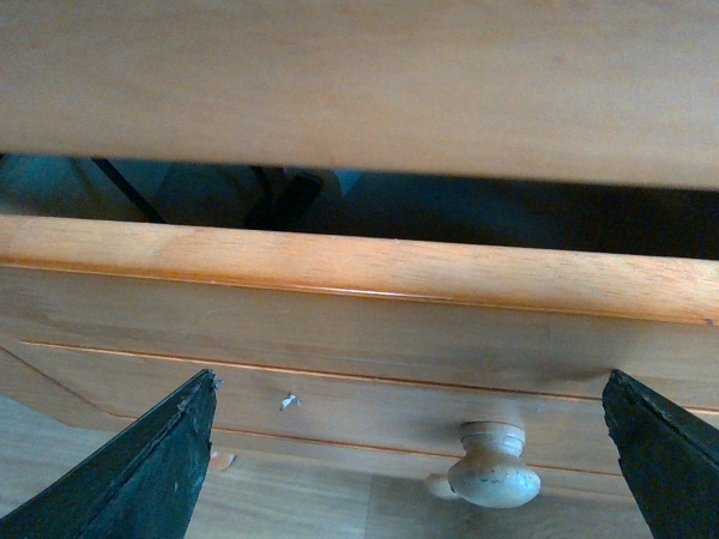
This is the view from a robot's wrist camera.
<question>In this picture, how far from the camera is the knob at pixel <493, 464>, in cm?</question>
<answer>About 11.5 centimetres from the camera.</answer>
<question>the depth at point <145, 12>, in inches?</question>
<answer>That's 3.1 inches.</answer>
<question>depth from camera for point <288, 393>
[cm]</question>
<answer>Somewhere near 13.0 centimetres.</answer>
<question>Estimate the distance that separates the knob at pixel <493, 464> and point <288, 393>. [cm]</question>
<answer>Around 5.6 centimetres.</answer>
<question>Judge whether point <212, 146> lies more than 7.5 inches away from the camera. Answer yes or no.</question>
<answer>No.</answer>
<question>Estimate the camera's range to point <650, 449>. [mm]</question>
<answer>It's 82 millimetres away.</answer>
